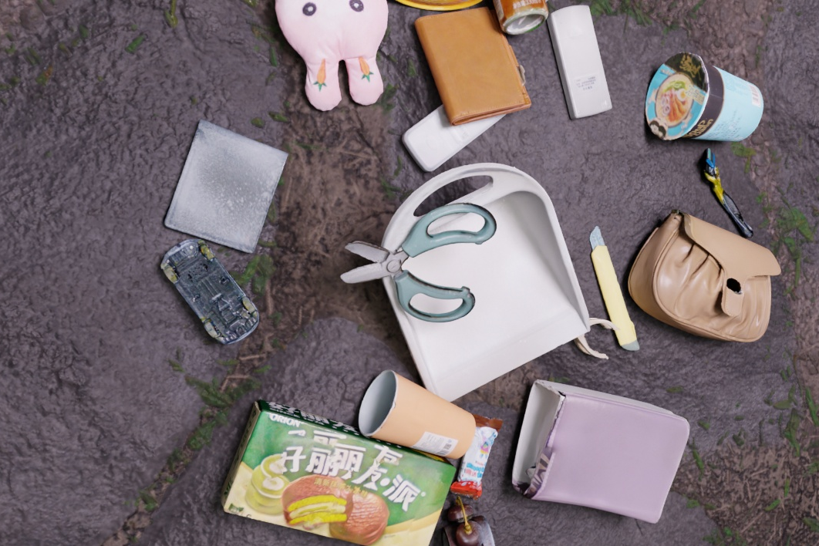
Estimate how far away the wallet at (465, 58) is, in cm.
82.4
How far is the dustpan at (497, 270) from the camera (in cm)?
79.4
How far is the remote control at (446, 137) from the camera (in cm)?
84.1
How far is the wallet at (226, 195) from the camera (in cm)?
76.3
